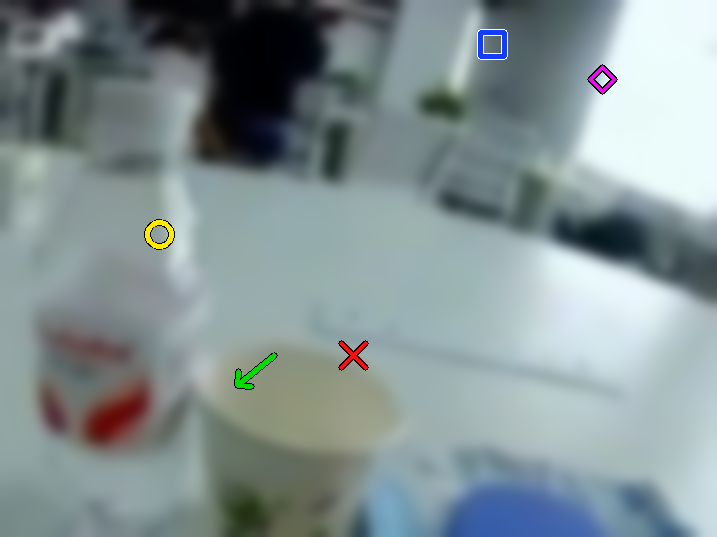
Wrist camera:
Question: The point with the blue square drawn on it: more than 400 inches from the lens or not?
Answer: Nope

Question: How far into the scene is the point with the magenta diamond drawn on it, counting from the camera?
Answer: 156.1 inches

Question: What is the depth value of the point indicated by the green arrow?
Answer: 8.4 inches

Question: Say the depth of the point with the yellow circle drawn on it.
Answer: 6.3 inches

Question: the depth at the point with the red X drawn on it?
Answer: 16.2 inches

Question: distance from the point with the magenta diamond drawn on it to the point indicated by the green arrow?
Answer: 177.2 inches

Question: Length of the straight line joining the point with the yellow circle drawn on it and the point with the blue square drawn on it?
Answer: 242.2 inches

